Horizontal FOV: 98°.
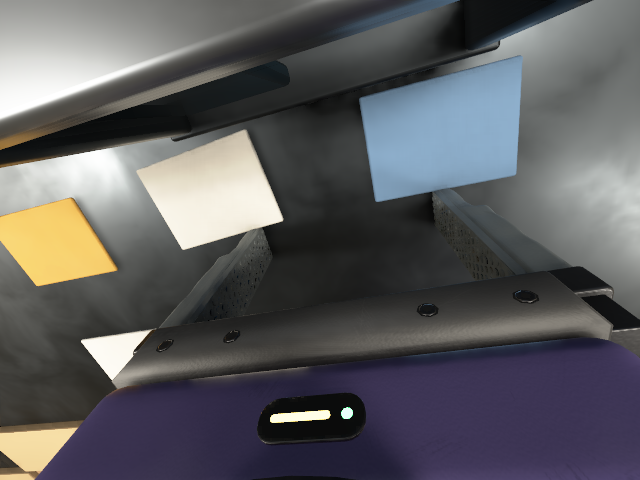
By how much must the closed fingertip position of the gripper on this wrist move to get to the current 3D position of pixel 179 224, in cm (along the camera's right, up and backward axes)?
(-11.4, 0.2, -0.7)

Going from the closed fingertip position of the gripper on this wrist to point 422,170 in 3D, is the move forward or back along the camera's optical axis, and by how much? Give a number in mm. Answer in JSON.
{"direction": "back", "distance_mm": 23}

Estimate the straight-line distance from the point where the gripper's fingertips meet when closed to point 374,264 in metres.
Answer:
0.035

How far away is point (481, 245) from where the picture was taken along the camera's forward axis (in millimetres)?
108

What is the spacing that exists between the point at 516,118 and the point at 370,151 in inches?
3.01

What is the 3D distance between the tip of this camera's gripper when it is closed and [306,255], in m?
0.035

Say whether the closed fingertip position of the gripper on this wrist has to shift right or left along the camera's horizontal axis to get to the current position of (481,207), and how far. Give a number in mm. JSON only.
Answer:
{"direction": "right", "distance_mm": 58}

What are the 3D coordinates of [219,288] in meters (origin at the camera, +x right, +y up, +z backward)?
(-0.046, -0.022, -0.127)

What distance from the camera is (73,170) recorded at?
0.185 meters

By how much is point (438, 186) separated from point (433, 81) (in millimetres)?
56

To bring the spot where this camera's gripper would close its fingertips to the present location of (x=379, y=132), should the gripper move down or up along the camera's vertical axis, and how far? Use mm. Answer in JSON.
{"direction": "up", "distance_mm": 51}

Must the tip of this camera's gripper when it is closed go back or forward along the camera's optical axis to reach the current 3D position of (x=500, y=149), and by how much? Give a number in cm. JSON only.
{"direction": "back", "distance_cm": 3.1}

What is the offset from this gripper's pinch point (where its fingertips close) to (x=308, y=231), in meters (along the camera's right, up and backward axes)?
(-0.025, -0.003, -0.004)

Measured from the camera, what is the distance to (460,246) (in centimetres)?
13.4

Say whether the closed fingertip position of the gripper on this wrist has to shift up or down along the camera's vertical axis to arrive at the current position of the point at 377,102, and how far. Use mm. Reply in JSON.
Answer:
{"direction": "up", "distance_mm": 65}

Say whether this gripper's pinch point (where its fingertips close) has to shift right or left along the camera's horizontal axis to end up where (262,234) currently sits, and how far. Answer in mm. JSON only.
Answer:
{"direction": "left", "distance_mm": 56}

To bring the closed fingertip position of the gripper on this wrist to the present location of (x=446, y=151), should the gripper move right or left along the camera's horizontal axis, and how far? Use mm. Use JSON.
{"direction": "right", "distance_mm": 54}

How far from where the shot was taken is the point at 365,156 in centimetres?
16.4

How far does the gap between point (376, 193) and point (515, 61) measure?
0.299ft

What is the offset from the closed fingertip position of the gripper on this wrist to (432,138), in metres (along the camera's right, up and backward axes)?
(0.045, 0.047, 0.031)
